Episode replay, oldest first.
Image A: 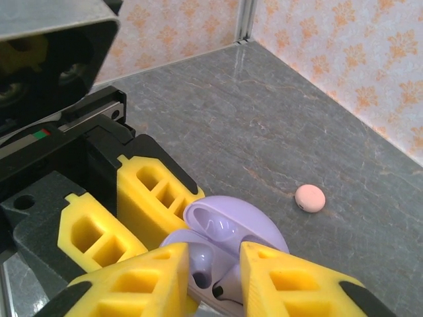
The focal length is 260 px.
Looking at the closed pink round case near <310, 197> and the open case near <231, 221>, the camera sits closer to the open case.
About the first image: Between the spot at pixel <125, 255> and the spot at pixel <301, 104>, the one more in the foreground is the spot at pixel <125, 255>.
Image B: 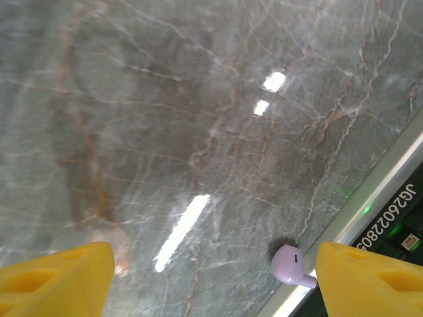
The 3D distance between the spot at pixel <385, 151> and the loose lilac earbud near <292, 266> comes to 6.5 cm.
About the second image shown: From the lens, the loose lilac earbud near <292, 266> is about 11.4 cm away.
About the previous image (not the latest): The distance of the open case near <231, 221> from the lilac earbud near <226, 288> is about 2.3 cm.
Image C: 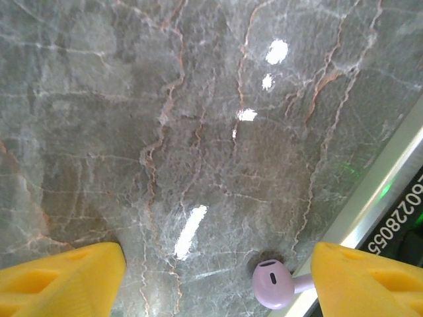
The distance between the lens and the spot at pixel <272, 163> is 8.4 cm.
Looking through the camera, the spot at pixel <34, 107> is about 6.6 cm away.
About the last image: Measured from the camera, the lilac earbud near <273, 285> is 9.5 cm away.
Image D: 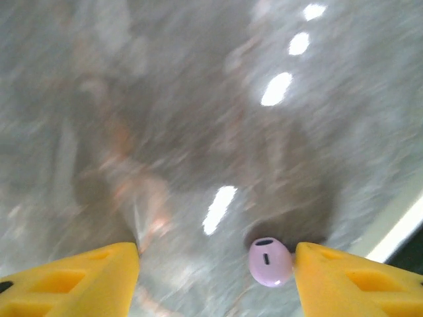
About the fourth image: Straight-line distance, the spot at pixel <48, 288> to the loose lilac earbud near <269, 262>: 6.8 cm.
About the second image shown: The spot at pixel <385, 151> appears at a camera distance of 11.2 cm.
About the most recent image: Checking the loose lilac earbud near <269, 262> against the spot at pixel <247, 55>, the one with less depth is the spot at pixel <247, 55>.
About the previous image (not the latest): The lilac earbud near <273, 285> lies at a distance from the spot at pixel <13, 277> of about 8.1 cm.
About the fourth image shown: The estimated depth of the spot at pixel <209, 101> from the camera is 7.0 cm.
